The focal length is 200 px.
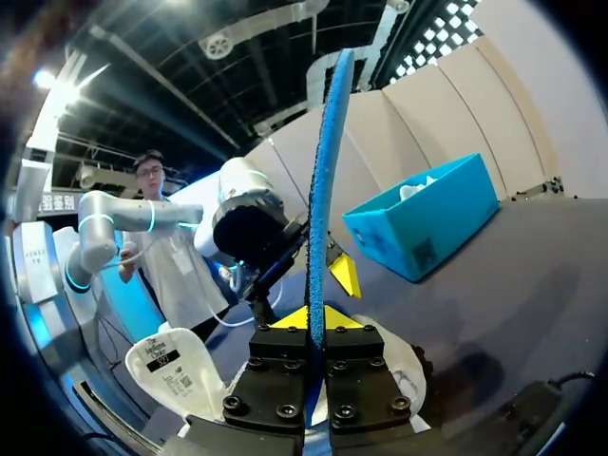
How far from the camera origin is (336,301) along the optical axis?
0.42m

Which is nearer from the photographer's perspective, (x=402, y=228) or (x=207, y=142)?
(x=402, y=228)

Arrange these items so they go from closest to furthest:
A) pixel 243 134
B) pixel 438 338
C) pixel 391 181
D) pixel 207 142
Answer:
pixel 438 338, pixel 391 181, pixel 207 142, pixel 243 134

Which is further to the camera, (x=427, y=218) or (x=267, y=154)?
(x=267, y=154)

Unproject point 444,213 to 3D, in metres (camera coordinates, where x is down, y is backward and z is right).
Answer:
(-0.037, -0.309, 0.228)

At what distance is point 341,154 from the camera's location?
1710mm

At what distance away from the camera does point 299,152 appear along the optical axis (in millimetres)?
1802

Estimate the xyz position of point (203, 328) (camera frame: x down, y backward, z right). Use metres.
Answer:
(0.469, -0.795, -0.564)

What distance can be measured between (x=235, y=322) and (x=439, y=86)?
8.655ft

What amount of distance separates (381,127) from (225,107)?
5.04 metres

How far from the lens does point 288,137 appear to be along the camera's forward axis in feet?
5.90

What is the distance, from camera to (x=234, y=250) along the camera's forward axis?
0.21 meters

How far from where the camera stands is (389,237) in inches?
13.20

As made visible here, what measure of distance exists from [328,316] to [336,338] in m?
0.02

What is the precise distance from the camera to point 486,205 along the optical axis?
31.8cm

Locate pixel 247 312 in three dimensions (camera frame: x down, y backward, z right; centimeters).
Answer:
(30.1, -69.3, -26.9)

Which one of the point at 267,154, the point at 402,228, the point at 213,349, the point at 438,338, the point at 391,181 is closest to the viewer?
the point at 438,338

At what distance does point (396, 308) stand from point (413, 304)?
30 millimetres

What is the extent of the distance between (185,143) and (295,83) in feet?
12.67

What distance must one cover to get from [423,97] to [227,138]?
229.95 inches

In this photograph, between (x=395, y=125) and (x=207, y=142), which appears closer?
(x=395, y=125)

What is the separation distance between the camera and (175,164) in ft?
16.58

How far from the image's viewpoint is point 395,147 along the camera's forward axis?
1.77 meters
